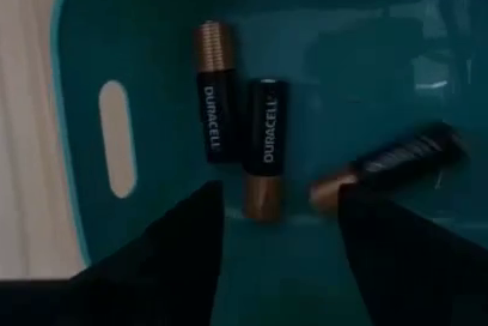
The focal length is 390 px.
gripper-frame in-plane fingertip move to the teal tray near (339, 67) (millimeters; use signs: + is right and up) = [21, 31]
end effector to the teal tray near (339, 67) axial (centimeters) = 3.1
